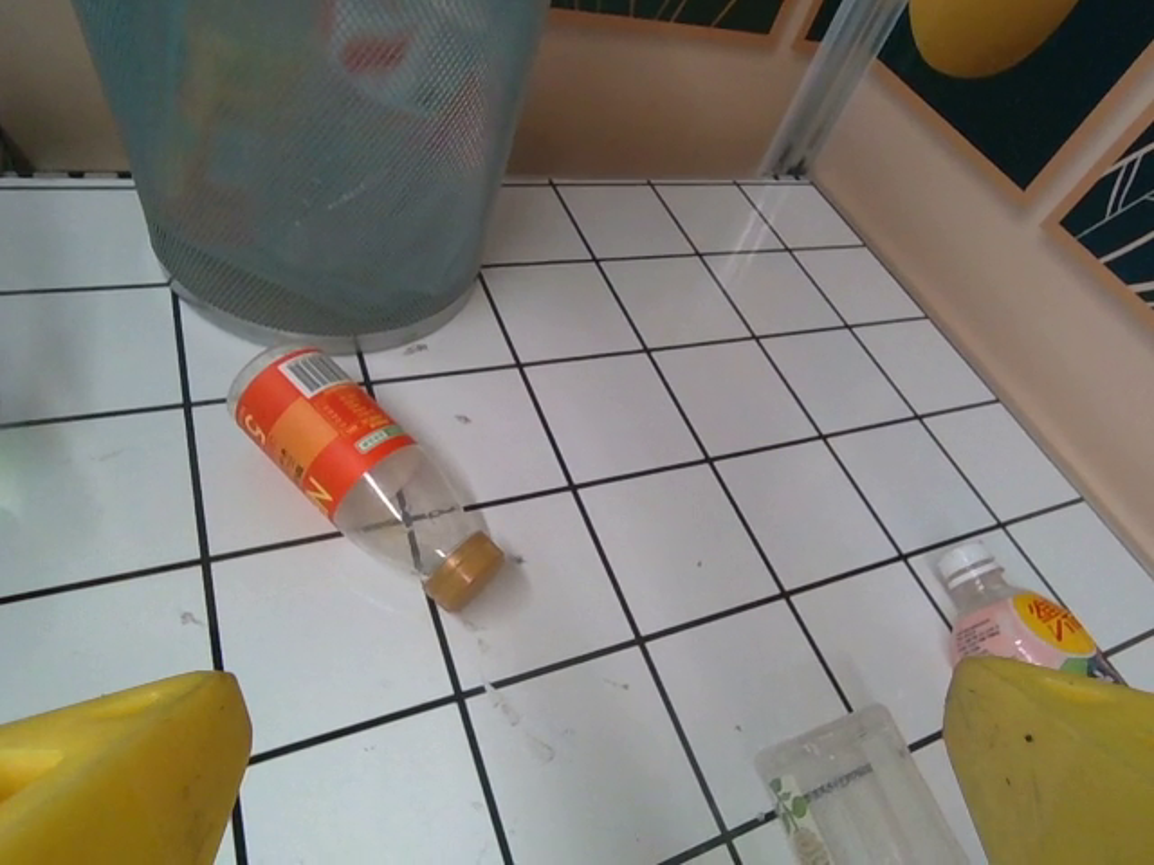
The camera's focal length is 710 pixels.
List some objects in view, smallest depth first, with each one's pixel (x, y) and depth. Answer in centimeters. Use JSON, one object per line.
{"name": "mesh trash can", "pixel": [329, 173], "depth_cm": 34.9}
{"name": "clear plastic package", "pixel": [850, 790], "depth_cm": 35.8}
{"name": "pink plastic bottle", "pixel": [996, 619], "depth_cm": 38.2}

